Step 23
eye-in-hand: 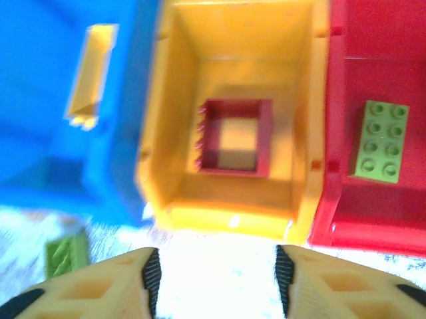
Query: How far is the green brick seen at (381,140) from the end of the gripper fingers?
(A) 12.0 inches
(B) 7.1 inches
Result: (B)
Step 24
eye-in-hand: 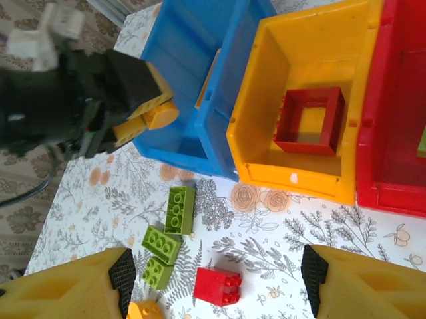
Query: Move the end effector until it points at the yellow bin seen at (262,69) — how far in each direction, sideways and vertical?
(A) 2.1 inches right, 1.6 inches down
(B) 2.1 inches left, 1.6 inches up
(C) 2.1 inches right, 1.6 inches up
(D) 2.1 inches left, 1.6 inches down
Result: (C)
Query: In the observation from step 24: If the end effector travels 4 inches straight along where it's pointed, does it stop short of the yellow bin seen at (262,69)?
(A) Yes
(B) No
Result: (A)
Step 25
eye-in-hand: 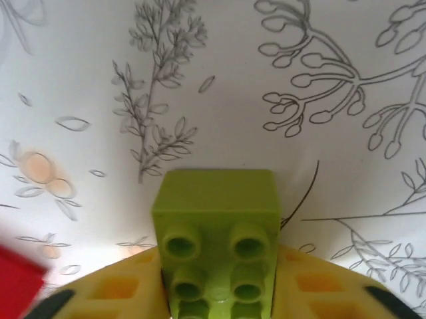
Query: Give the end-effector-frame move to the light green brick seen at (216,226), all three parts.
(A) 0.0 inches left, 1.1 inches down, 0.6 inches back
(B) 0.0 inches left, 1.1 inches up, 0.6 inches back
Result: (B)
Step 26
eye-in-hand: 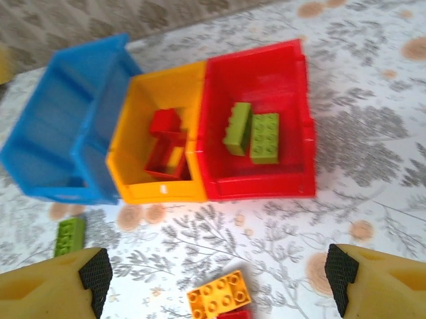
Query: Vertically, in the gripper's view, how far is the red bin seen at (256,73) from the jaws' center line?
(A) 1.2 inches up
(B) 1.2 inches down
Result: (A)
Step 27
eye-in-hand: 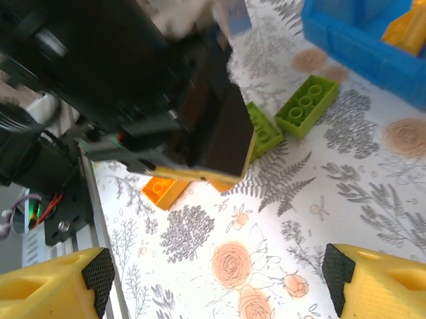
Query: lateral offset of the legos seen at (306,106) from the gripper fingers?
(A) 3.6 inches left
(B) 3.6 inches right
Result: (B)
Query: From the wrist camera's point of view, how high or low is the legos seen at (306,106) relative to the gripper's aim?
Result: 0.4 inches up
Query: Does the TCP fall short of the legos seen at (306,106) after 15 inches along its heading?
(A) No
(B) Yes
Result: (A)
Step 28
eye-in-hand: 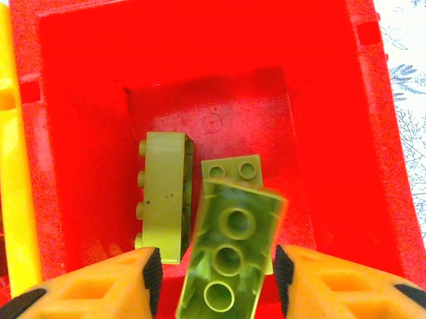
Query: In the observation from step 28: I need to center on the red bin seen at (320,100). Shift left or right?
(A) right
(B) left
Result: (A)
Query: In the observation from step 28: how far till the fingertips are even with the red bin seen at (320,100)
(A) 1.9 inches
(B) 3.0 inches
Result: (A)
